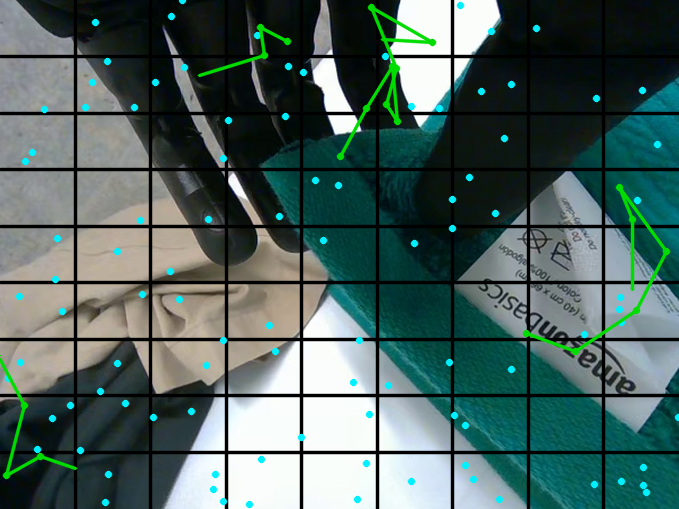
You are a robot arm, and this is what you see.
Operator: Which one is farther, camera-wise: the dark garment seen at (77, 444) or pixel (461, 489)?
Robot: the dark garment seen at (77, 444)
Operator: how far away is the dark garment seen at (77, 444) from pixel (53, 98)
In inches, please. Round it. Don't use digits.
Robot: seventeen inches
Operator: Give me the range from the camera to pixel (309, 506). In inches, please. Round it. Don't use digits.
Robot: eight inches
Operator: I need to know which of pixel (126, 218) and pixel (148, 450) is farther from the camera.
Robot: pixel (126, 218)
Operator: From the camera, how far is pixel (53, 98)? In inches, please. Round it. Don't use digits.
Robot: twenty inches
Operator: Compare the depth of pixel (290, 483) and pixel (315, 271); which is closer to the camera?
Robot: pixel (290, 483)
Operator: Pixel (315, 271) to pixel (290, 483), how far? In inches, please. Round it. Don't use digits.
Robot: five inches
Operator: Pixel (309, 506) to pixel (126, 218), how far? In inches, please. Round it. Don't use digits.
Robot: eleven inches
